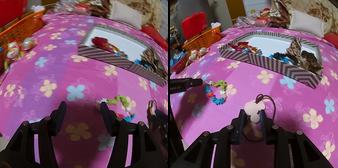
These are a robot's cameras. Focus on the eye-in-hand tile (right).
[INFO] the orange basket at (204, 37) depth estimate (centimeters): 40.7
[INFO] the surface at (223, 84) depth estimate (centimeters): 17.9
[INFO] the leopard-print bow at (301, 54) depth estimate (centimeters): 19.1
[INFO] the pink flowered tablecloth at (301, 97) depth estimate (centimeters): 13.6
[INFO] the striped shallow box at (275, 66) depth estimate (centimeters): 17.2
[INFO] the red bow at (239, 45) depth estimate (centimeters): 25.4
